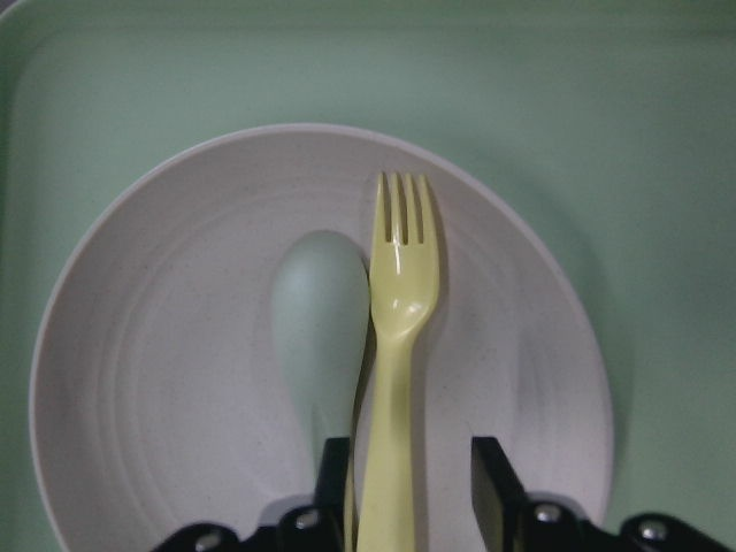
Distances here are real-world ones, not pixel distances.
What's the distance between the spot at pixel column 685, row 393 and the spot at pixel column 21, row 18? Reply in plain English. Straight-line distance, the spot at pixel column 685, row 393 to the spot at pixel column 21, row 18: 29.4cm.
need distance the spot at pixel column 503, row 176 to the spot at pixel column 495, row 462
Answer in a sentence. The actual distance between the spot at pixel column 503, row 176 and the spot at pixel column 495, row 462 is close to 10.0cm.
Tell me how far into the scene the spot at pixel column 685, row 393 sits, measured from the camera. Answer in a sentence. The distance from the camera to the spot at pixel column 685, row 393 comes out to 18.1cm.
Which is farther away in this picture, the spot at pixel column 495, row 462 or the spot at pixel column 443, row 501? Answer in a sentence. Given the spot at pixel column 495, row 462 and the spot at pixel column 443, row 501, the farther one from the lens is the spot at pixel column 443, row 501.
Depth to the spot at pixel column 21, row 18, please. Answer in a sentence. The distance from the camera to the spot at pixel column 21, row 18 is 22.0cm.
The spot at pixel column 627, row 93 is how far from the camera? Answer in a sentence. The spot at pixel column 627, row 93 is at a depth of 18.3cm.
